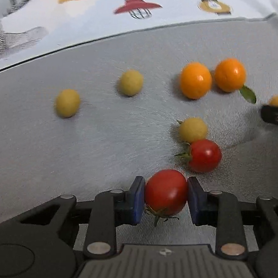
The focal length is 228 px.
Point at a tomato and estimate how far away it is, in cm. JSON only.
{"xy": [166, 192], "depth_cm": 12.9}
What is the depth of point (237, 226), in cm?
7.3
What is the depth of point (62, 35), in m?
0.29
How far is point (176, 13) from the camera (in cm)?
34.2
